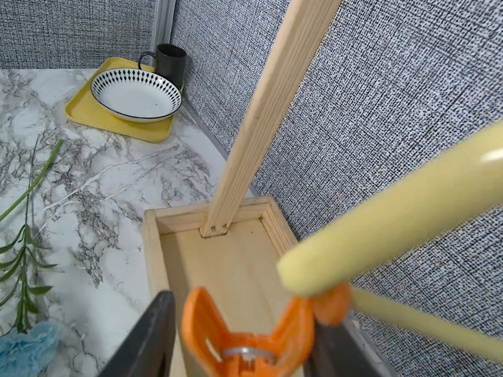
Q1. If they were matching objects, which would take up more pixels in this wrist-camera shot, the blue flower at column 11, row 358 or the orange clothespin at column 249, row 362?
(A) the orange clothespin (B) the blue flower
A1. A

Q2. Looking at this photo, which side of the blue flower at column 11, row 358 holds the orange clothespin, right or left?
(A) left (B) right
A2. B

Q3. Numbering the items starting from the image's left edge, which gets number 1, the blue flower at column 11, row 358 or the orange clothespin?
(A) the blue flower (B) the orange clothespin
A3. A

Q4. If the lens is focused on the blue flower at column 11, row 358, should I tell the photographer to turn the focus farther or nearer to sharpen the orange clothespin?
(A) farther (B) nearer
A4. B

